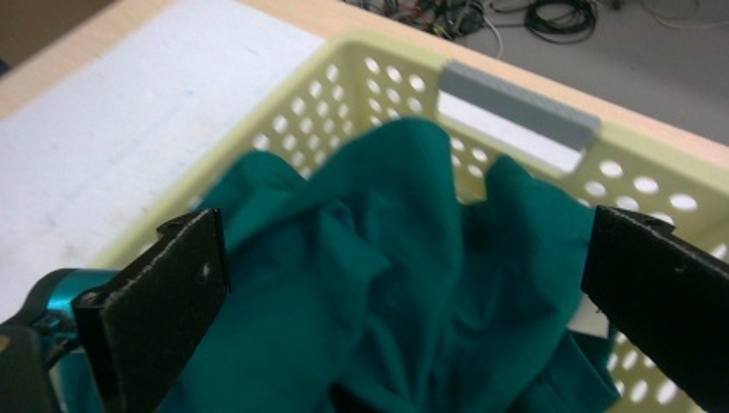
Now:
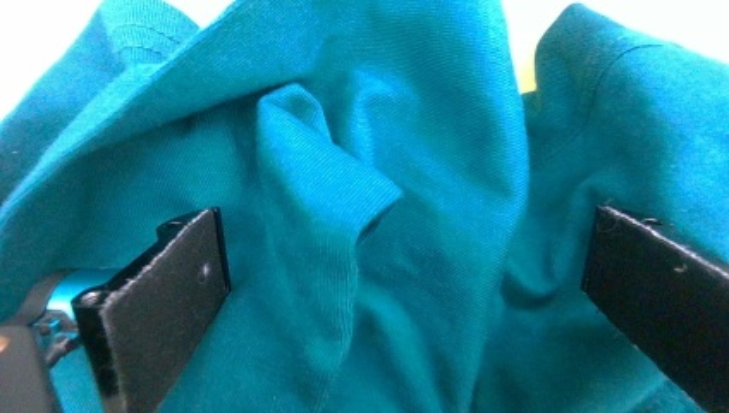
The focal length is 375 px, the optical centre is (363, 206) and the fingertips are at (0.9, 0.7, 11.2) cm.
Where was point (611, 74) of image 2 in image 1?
[514, 201]
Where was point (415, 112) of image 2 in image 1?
[403, 216]
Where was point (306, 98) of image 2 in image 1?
[343, 208]
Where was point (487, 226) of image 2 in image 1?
[439, 285]
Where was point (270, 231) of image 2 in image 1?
[322, 280]
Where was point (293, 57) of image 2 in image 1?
[338, 185]
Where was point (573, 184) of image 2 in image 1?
[500, 260]
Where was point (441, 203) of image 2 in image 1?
[414, 270]
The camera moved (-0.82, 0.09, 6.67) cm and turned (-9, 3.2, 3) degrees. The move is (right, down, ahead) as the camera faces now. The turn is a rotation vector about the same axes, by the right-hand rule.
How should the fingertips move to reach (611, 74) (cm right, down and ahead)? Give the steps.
Same point in image 1: (514, 201)
Lens distortion: small
Corrected for the turn = (514, 201) rotated by (9, -3.2, -3) degrees = (490, 135)
Parallax in x = 490 - 611 = -121 px
Pixels from centre = 490 - 363 = 127 px
Depth = (focal length · move right - pixels from centre · move ahead) / parallax = (375 · (-0.82) - 127 · 6.67) / (-121) = (-307.5 - 847.09) / (-121) = -1154.59 / (-121) = 9.5 cm
Right of the camera = (x - centre x) · depth / focal length = (611 - 363) · 9.5 / 375 = 6.3 cm
Down from the camera = (y - centre y) · depth / focal length = (74 - 206) · 9.5 / 375 = -3.3 cm
Offset = (right, down, depth) - fingertips = (6.3, -3.3, 9.5) - (0.9, 0.7, 11.2) = (5.4, -4.0, -1.7) cm
Would closing now pinch that exact spot? no
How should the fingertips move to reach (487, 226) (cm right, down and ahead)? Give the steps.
Same point in image 1: (439, 285)
Lens distortion: small
Corrected for the turn = (439, 285) rotated by (9, -3.2, -3) degrees = (419, 221)
Parallax in x = 419 - 487 = -68 px
Pixels from centre = 419 - 363 = 56 px
Depth = (focal length · move right - pixels from centre · move ahead) / parallax = (375 · (-0.82) - 56 · 6.67) / (-68) = (-307.5 - 373.52) / (-68) = -681.02 / (-68) = 10.0 cm
Right of the camera = (x - centre x) · depth / focal length = (487 - 363) · 10.0 / 375 = 3.3 cm
Down from the camera = (y - centre y) · depth / focal length = (226 - 206) · 10.0 / 375 = 0.5 cm
Offset = (right, down, depth) - fingertips = (3.3, 0.5, 10.0) - (0.9, 0.7, 11.2) = (2.4, -0.2, -1.2) cm
Would closing now pinch that exact spot? maybe
